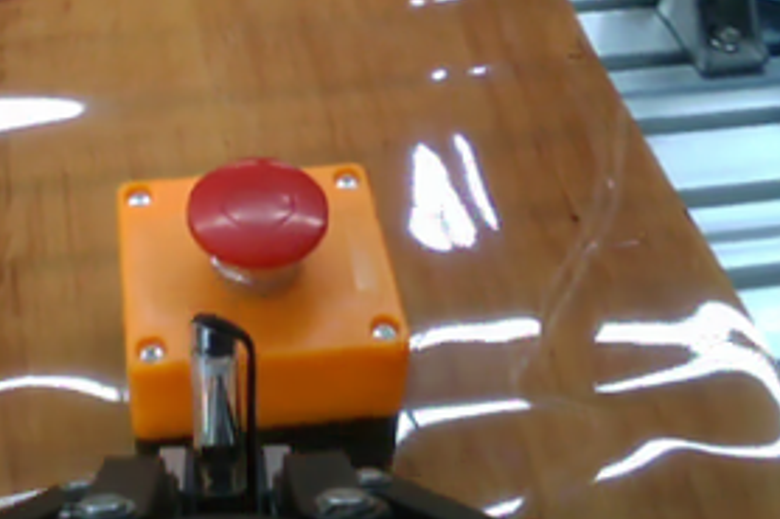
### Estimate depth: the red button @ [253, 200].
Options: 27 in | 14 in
14 in

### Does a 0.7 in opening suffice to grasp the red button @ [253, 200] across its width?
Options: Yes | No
No

